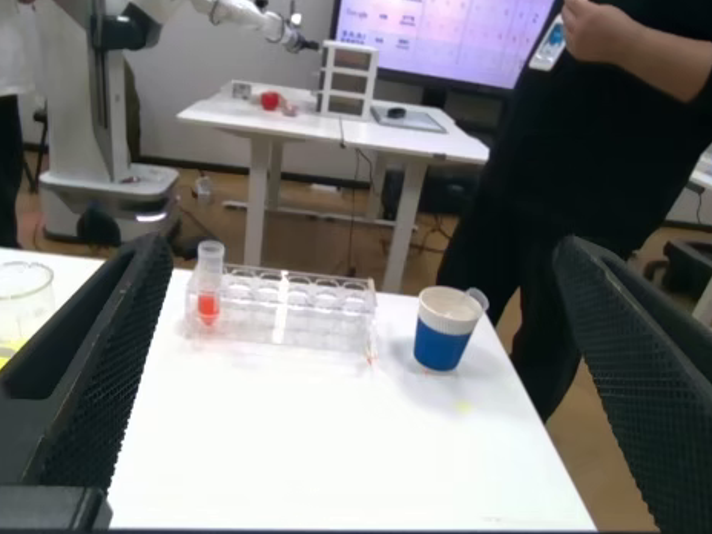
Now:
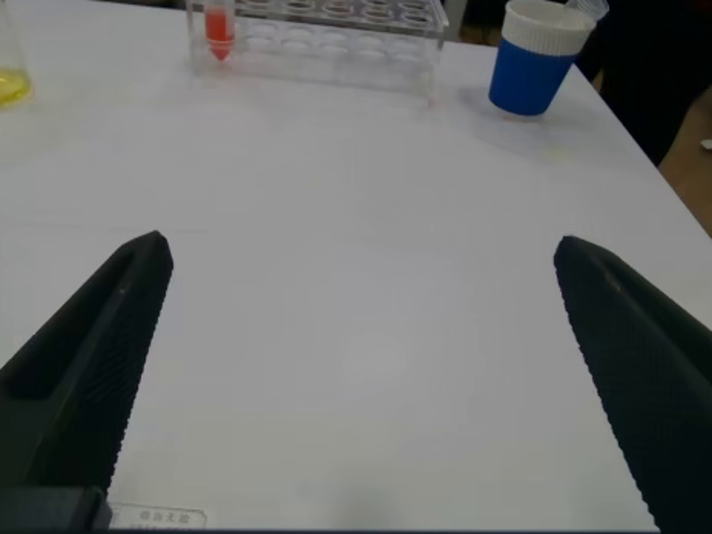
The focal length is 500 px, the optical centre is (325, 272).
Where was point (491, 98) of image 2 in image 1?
[415, 356]
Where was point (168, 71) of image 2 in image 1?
[165, 334]
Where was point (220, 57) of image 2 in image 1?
[207, 323]
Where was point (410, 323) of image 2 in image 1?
out of view
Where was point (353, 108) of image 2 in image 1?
[309, 367]
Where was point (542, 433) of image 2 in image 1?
out of view
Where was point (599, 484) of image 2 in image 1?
out of view
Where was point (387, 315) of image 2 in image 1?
out of view
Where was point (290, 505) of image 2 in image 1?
out of view
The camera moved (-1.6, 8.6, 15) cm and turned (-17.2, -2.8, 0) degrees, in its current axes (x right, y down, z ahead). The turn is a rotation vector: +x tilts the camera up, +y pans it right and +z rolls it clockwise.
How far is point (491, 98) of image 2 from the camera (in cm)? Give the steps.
Match in image 1: (415, 356)
Lens distortion: small
Without the rotation = (415, 356) rotated by (17.2, 2.8, 0) degrees = (440, 205)
Parallax in y = 205 - 98 = 107 px
Pixels from centre = 205 - 272 = -67 px
Depth = (focal length × move down - pixels from centre × move ahead) / parallax = (500 × 8.6 - (-67) × 15) / 107 = (4300 - (-1005)) / 107 = 5305 / 107 = 49.6 cm
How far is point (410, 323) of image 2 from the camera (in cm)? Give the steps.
Match in image 1: out of view, so can't triangulate
Estimated depth ≈ 28.9 cm
